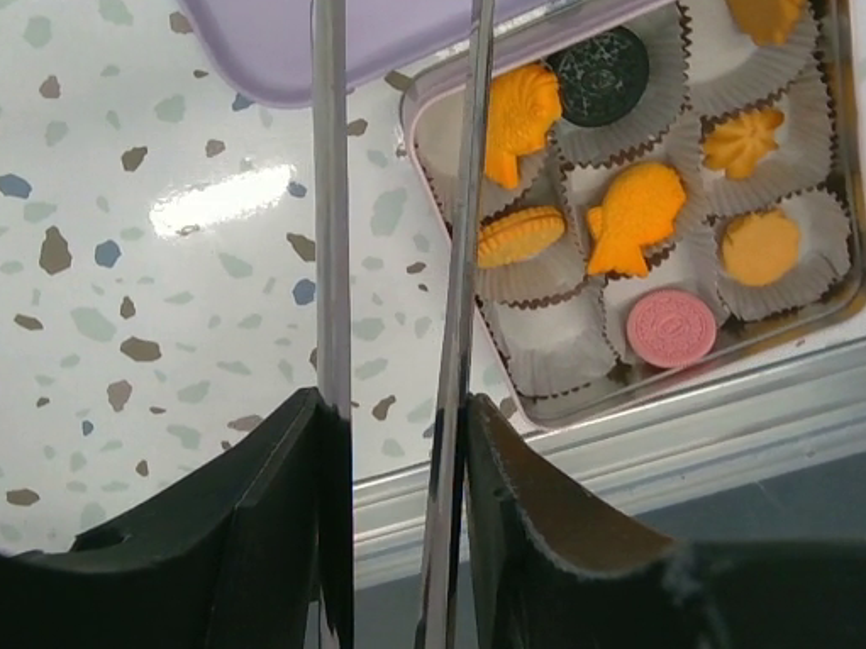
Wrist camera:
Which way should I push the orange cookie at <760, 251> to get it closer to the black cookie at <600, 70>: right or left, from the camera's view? left
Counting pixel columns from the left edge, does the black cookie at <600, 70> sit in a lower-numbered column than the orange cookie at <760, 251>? yes
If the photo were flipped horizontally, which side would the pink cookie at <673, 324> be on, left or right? left
